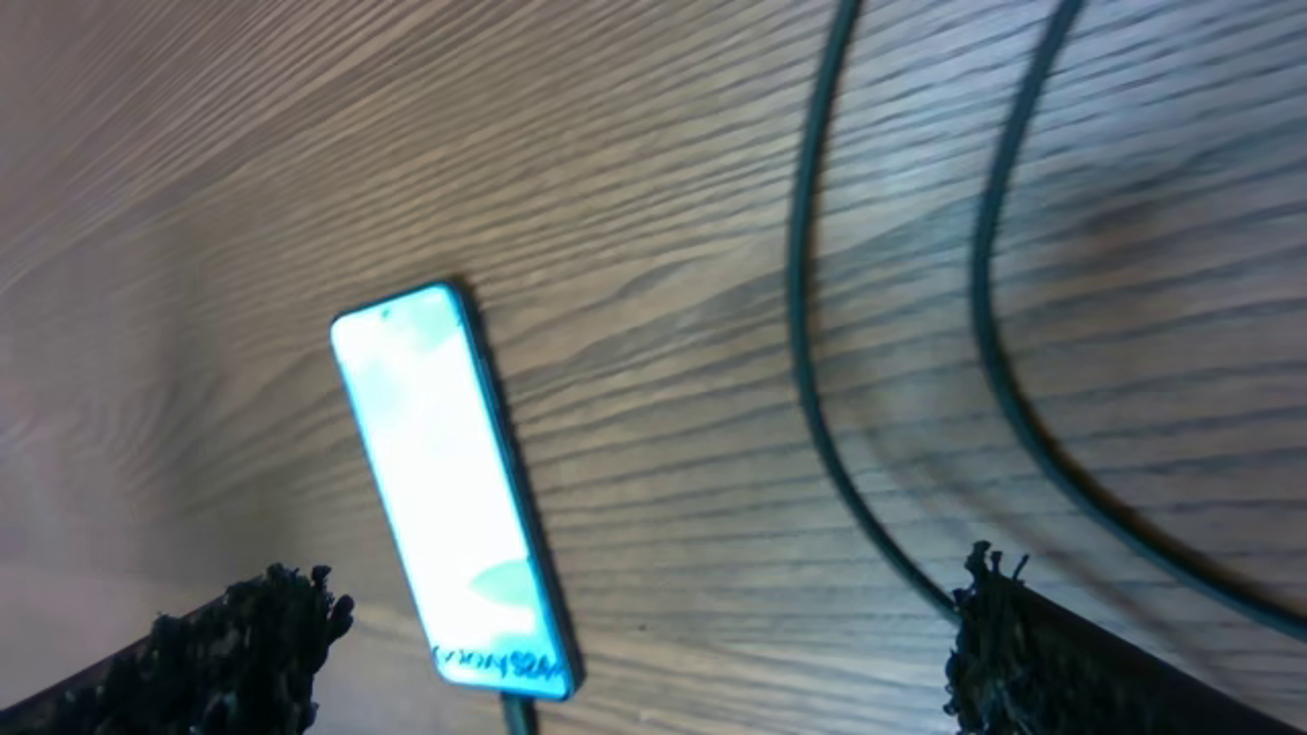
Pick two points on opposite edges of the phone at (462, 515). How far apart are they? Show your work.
Real span ≈ 15.5 cm
Edge pixels: (394, 297), (519, 692)
Span in pixels = sqrt((519 - 394)^2 + (692 - 297)^2) = 414 px
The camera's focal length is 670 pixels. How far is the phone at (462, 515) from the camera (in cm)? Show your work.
Depth = focal length * real span / span in pixels = 670 * 15.5 / 414 = 25.1 cm
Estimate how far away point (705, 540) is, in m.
0.20
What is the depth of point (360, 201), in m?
0.25
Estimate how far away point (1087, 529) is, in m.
0.15
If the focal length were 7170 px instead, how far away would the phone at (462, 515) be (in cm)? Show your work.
Depth = focal length * real span / span in pixels = 7170 * 15.5 / 414 = 268.4 cm
